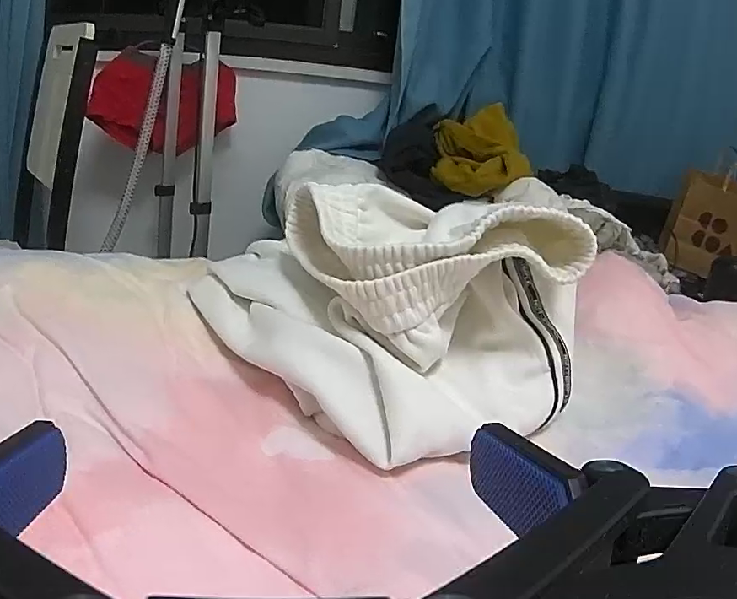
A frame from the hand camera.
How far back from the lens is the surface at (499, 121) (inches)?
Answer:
60.5 inches.
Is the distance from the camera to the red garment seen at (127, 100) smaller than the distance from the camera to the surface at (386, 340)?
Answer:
Nope.
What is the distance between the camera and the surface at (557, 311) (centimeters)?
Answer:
52.7 centimeters.
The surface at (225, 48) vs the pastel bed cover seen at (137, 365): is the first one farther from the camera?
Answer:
Yep.
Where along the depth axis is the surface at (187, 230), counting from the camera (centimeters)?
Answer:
169.8 centimeters.
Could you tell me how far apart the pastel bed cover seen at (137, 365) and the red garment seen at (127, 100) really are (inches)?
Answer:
46.1 inches.
